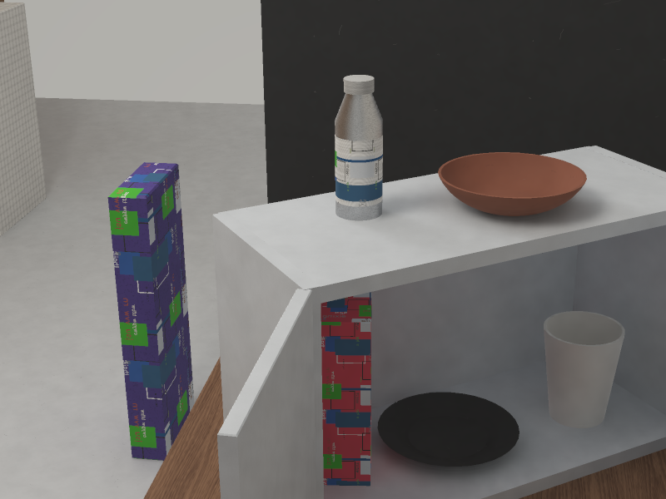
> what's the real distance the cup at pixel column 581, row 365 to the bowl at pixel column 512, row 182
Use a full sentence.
The estimated distance from the bowl at pixel column 512, row 182 to the cup at pixel column 581, row 365 is 0.7ft.
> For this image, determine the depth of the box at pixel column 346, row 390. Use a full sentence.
The box at pixel column 346, row 390 appears at a camera distance of 3.7ft.
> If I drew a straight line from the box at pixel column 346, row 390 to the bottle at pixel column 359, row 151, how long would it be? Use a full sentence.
The segment joining the box at pixel column 346, row 390 and the bottle at pixel column 359, row 151 has a length of 0.8ft.
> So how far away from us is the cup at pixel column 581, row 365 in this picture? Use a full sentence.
The distance between the lens and the cup at pixel column 581, row 365 is 4.0ft.
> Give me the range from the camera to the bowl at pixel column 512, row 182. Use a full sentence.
From the look of it, the bowl at pixel column 512, row 182 is 3.9ft from the camera.
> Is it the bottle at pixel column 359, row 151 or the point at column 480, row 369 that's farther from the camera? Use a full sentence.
Seen from the camera, of the bottle at pixel column 359, row 151 and the point at column 480, row 369 the further one is the point at column 480, row 369.
